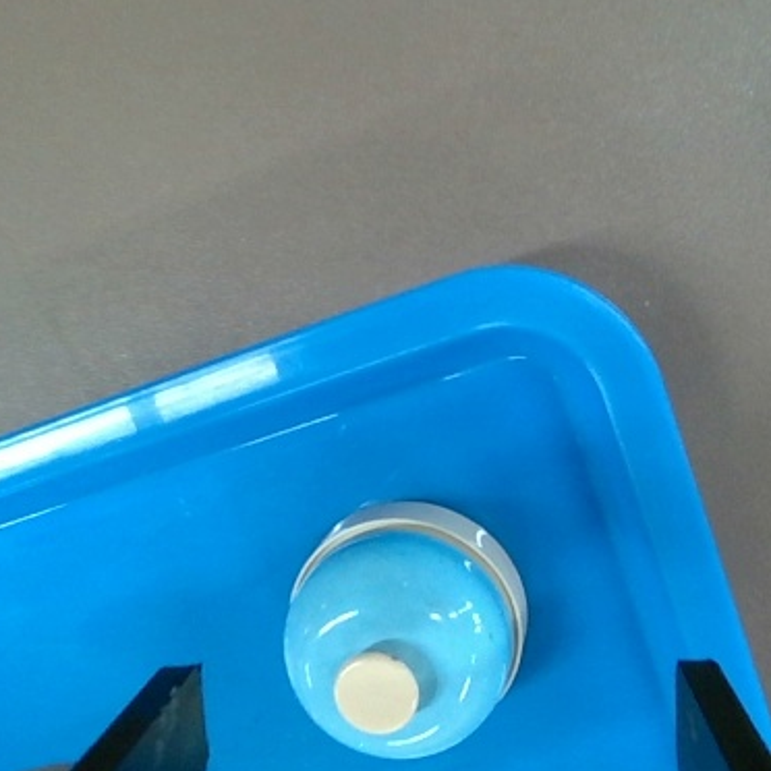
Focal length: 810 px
Prompt: Measured perpendicular to the gripper's pointing axis, is the cream button at most 1 centimeter away?
A) No
B) Yes
Response: A)

Prompt: I need the cream button at the blue tray near (15, 579). Do I move it left or right in the picture?
A) left
B) right
Response: A)

